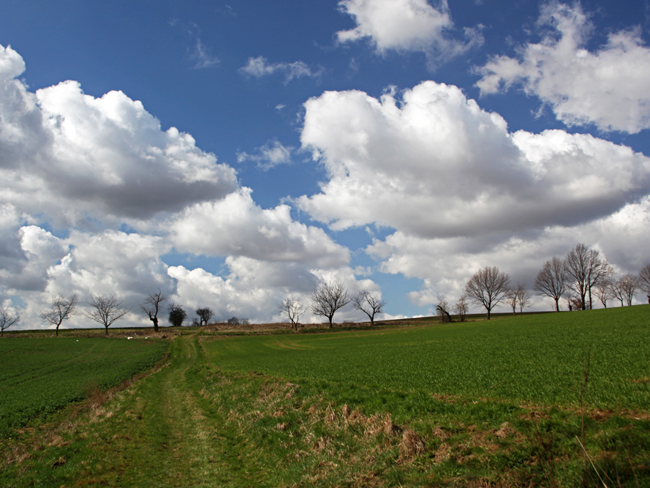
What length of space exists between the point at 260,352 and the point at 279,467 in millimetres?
44886

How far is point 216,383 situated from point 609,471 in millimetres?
25755

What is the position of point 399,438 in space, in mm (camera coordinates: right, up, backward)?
(2006, -5310, -10126)

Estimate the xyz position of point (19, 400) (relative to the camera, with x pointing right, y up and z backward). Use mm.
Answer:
(-18768, -9635, -21740)

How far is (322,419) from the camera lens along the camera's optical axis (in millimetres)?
13428

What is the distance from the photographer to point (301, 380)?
20056 mm

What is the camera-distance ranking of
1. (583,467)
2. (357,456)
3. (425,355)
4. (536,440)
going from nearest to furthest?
(583,467)
(536,440)
(357,456)
(425,355)

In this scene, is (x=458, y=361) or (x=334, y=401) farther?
(x=458, y=361)

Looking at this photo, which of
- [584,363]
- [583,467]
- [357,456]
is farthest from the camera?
[584,363]

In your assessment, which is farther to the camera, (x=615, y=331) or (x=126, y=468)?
(x=615, y=331)

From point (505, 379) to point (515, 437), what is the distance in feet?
21.2

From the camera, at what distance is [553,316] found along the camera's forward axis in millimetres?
67111

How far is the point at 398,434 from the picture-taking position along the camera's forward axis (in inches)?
408

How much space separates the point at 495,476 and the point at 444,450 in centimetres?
168

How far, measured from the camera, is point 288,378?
21346mm

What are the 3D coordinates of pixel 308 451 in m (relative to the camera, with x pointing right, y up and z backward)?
(-0.54, -6.46, -11.41)

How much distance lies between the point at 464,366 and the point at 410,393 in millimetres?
6925

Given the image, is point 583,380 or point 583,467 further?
point 583,380

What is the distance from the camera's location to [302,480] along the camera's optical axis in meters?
9.75

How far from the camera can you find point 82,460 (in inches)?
458

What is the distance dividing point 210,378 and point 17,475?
20.3 metres

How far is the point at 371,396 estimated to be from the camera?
14409 millimetres

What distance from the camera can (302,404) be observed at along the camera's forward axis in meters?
15.7
